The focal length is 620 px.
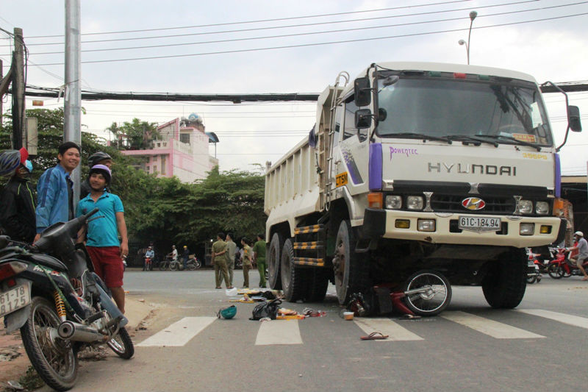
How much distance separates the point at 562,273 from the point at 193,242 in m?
30.3

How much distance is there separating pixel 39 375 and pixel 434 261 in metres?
5.40

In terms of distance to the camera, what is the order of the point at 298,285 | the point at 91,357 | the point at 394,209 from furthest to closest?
the point at 298,285 → the point at 394,209 → the point at 91,357

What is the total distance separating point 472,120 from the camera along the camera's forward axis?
787cm

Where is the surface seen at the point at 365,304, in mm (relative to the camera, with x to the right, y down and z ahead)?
(950, 1433, 8234)

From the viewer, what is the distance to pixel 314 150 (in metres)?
10.5

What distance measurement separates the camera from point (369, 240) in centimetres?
778

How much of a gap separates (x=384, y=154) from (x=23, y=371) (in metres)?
4.49

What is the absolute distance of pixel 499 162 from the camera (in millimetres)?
7574

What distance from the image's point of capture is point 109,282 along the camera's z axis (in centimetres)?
610

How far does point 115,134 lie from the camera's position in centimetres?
6900

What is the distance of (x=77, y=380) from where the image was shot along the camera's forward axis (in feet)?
15.5

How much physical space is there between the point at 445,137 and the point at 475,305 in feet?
11.7

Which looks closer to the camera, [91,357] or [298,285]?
[91,357]

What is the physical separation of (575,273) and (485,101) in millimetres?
15460

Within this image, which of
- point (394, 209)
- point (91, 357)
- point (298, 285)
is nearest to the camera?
point (91, 357)

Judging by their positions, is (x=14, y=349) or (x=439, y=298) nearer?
(x=14, y=349)

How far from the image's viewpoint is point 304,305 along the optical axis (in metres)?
11.1

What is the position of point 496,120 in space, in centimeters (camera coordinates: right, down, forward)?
(259, -96, 793)

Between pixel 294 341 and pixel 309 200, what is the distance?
436 cm

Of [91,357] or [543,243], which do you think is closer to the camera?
[91,357]

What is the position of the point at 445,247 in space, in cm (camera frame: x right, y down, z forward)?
(189, 64, 772)

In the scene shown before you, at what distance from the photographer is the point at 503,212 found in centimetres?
759
